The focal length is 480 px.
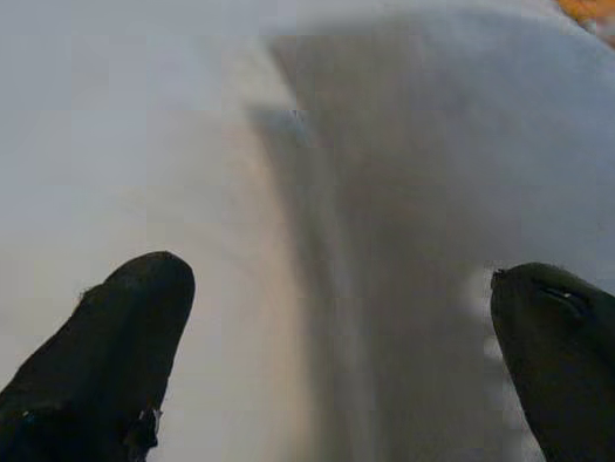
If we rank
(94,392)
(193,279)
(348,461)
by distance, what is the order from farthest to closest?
1. (348,461)
2. (193,279)
3. (94,392)

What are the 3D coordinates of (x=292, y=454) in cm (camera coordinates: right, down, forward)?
(-0.7, 10.7, 22.4)

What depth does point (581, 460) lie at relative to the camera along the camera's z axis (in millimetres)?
71

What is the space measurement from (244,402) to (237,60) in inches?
12.26

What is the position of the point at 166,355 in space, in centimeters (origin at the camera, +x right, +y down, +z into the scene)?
(-2.6, 2.3, 8.7)

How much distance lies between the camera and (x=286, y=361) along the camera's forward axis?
0.26 metres

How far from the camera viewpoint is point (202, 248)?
0.29 metres

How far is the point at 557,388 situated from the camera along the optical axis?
7.7 centimetres

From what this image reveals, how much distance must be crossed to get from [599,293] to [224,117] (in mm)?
334

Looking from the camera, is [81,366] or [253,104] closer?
[81,366]

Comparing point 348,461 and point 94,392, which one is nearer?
point 94,392

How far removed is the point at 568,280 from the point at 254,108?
33.5 centimetres

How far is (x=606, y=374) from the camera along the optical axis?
6.7 cm

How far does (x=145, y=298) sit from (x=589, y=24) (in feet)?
2.51

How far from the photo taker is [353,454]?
23.0 centimetres

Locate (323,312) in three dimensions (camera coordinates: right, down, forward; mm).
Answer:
(10, 48, 277)

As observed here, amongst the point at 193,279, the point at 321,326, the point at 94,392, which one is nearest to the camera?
the point at 94,392

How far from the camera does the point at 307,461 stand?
224 mm

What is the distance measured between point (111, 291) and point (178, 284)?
0.01 m

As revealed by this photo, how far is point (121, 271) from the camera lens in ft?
0.29

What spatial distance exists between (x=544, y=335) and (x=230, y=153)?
0.30 m

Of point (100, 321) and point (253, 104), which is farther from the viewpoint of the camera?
point (253, 104)

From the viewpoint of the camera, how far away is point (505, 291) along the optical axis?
9.6cm
